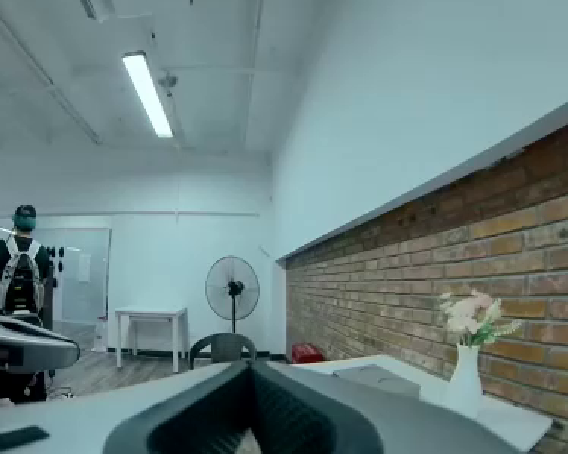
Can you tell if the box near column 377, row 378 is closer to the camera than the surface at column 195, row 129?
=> yes
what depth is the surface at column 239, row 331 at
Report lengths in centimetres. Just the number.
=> 291.5
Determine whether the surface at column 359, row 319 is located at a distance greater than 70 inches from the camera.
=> no
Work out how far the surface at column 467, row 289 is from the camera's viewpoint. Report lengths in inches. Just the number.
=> 25.1
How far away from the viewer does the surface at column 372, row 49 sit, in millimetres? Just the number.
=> 911
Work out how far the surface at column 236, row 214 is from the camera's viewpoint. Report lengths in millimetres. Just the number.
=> 3268
